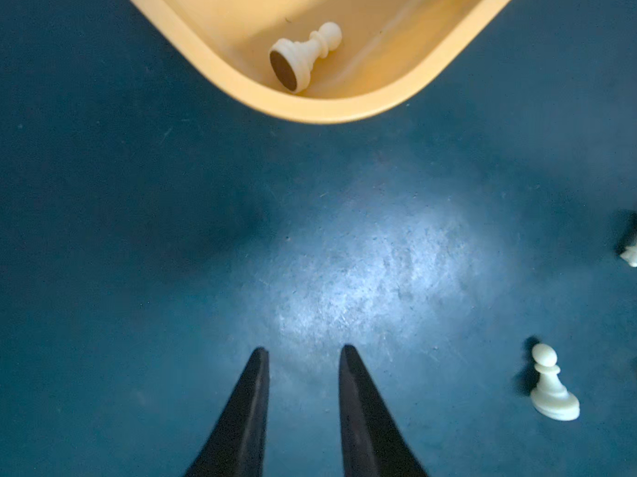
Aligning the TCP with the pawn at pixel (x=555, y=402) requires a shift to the right.
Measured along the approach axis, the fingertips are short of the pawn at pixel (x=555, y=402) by 4cm.
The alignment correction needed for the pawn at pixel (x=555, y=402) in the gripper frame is 13cm to the right and 8cm down.
